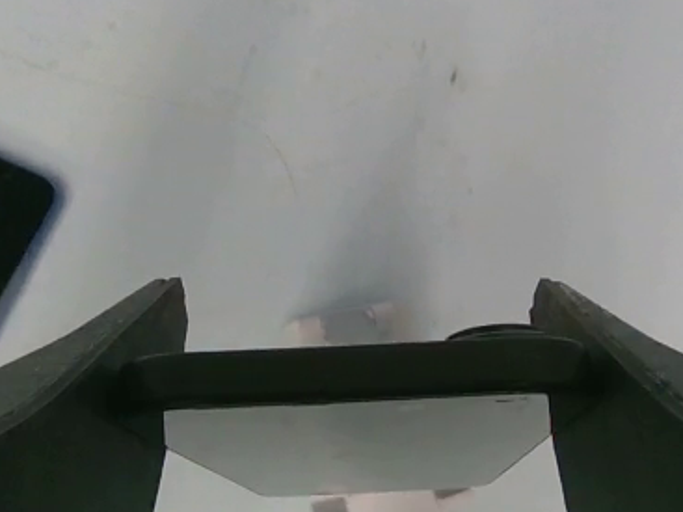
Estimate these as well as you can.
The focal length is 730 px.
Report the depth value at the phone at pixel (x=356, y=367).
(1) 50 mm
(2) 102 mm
(2)
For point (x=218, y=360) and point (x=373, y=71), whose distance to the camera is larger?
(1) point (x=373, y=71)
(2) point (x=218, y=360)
(1)
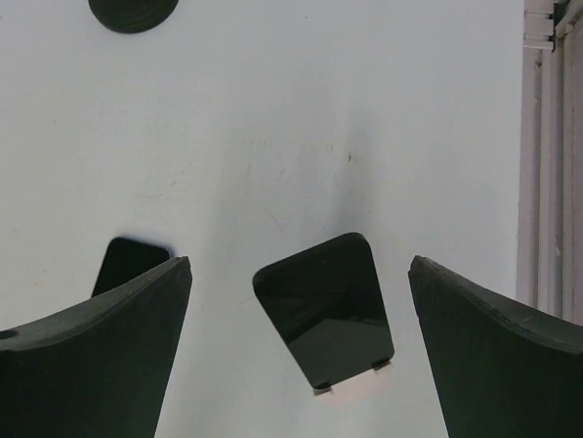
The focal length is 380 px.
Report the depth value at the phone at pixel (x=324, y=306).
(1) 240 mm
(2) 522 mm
(1)
